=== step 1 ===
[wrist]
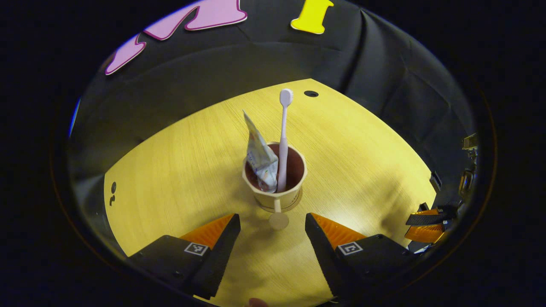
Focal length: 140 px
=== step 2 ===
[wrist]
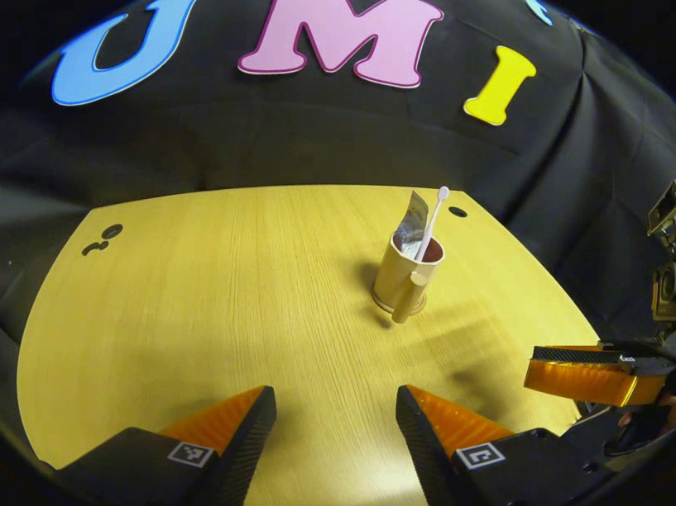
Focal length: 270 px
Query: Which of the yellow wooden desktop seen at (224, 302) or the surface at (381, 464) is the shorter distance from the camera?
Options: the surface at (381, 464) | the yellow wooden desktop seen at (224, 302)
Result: the surface at (381, 464)
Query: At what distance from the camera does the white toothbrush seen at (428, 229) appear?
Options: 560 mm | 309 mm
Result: 309 mm
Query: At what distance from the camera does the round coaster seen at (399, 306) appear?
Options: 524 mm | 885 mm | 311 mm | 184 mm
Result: 311 mm
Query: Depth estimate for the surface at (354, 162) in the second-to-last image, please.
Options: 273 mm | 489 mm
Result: 273 mm
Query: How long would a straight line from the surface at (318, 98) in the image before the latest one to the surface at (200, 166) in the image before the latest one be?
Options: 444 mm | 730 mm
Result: 444 mm
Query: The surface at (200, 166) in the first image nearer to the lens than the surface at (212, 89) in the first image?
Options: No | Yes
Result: Yes
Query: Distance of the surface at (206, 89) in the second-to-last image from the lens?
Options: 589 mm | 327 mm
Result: 327 mm
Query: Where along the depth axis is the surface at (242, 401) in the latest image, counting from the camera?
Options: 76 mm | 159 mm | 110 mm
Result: 110 mm
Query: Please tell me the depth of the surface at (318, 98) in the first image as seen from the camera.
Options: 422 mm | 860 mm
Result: 422 mm
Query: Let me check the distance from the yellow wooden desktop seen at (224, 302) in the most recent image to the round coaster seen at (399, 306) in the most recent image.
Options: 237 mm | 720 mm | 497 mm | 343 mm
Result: 237 mm
